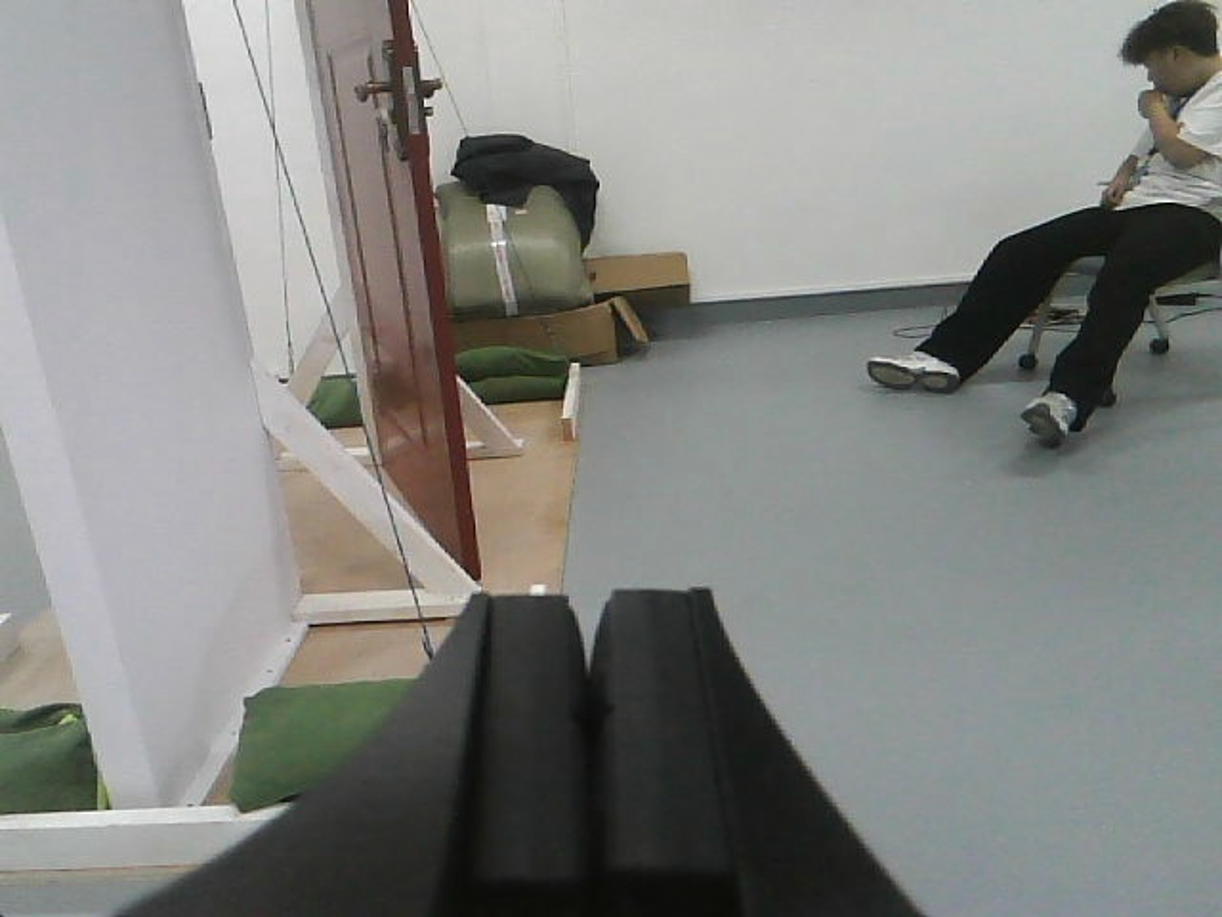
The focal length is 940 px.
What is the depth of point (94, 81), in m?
1.334
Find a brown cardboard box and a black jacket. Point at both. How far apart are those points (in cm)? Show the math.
Brown cardboard box: pixel (642, 283), depth ≈ 391.0 cm
Black jacket: pixel (520, 170), depth ≈ 381.4 cm
Gap across the image ≈ 66.6 cm
Depth gap = 391.0 - 381.4 = 9.6 cm
Straight-line distance = sqrt(gap across the image^2 + depth gap^2) = sqrt(66.6^2 + 9.6^2) = 67.3 cm
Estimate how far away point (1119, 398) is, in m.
2.899
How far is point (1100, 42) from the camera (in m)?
3.801
